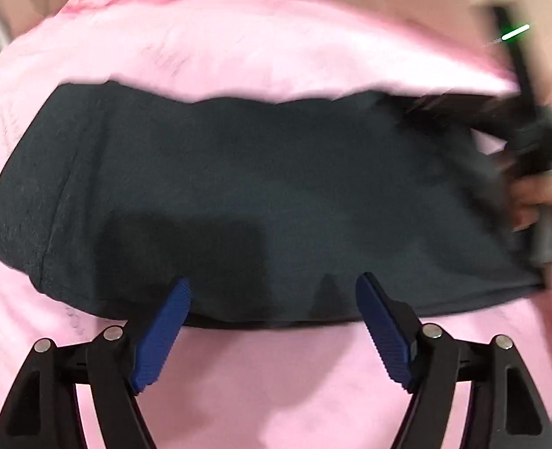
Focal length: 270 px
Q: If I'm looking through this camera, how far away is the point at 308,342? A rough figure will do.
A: 151 mm
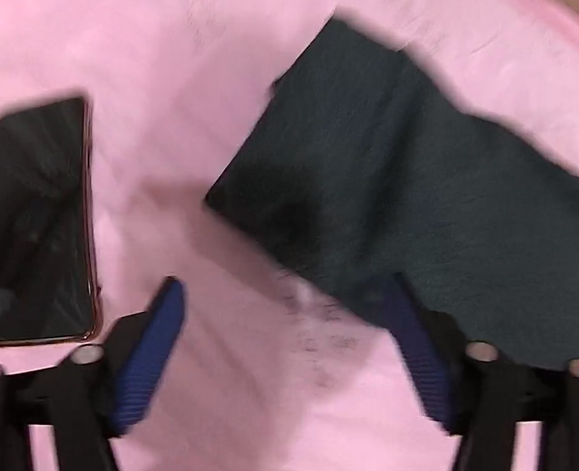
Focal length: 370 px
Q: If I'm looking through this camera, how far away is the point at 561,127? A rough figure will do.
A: 300 mm
